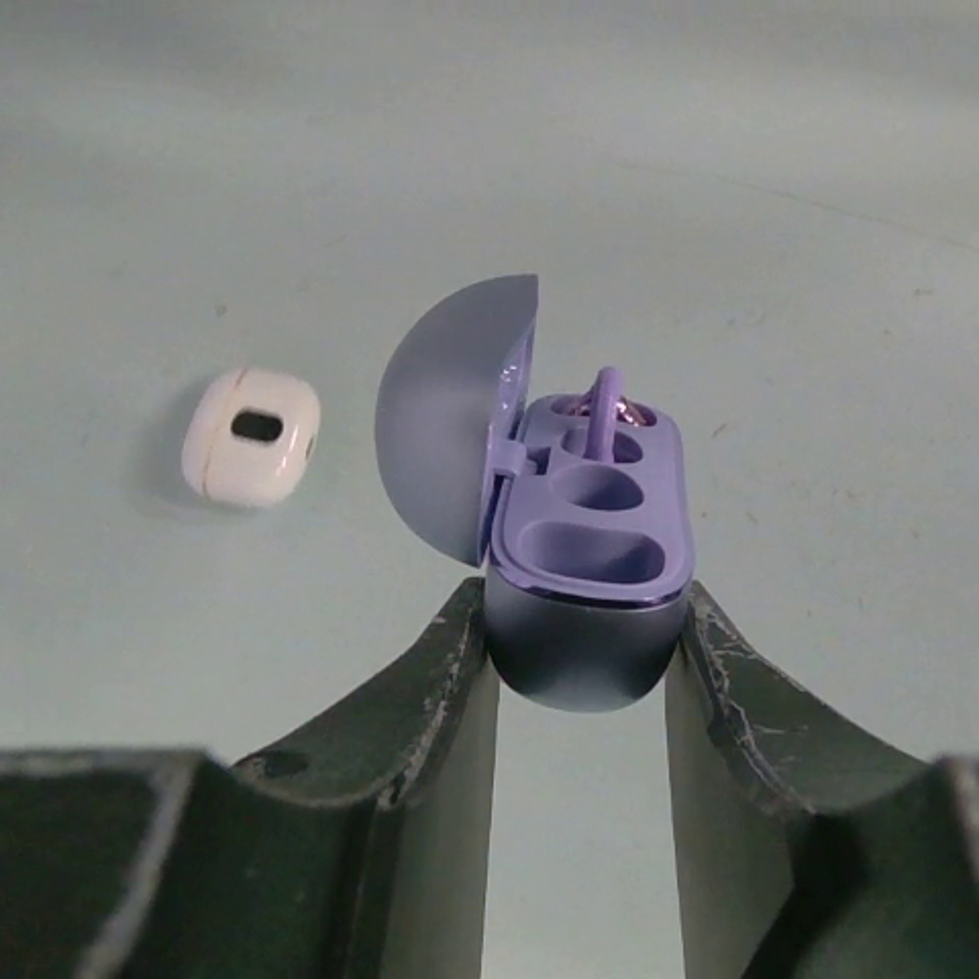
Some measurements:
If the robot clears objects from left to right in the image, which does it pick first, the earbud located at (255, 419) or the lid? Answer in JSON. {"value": "the earbud"}
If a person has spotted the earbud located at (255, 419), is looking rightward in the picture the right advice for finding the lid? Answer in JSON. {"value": "yes"}
